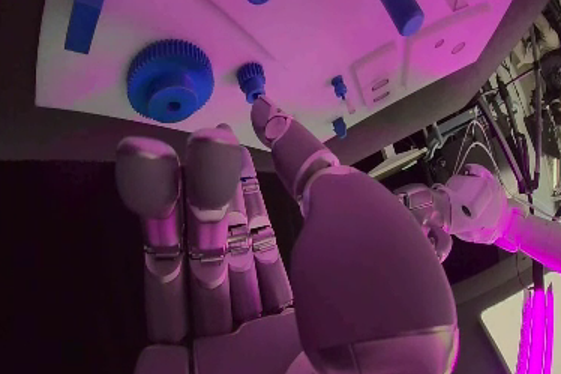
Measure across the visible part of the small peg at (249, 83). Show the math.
Actual span ≈ 2.0 cm
Edges: (240, 88), (264, 76)
Span in pixels = √((264 - 240)² + (88 - 76)²) = 27 px
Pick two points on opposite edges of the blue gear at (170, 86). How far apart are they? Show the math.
Actual span ≈ 4.4 cm
Edges: (170, 39), (170, 122)
Span in pixels = 122 - 39 = 83 px
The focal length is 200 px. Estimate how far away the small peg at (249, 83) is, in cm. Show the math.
Distance = focal length × actual span / span in pixels = 200 × 2.0 / 27 = 14.8 cm
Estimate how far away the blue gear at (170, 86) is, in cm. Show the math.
Distance = focal length × actual span / span in pixels = 200 × 4.4 / 83 = 10.6 cm
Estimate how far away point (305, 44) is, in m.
0.129
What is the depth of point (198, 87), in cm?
11.8
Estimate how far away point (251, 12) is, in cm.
9.0
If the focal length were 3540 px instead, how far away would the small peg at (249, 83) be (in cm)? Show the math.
Distance = focal length × actual span / span in pixels = 3540 × 2.0 / 27 = 262.2 cm
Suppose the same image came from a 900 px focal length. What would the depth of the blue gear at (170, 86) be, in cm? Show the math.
Distance = focal length × actual span / span in pixels = 900 × 4.4 / 83 = 47.7 cm
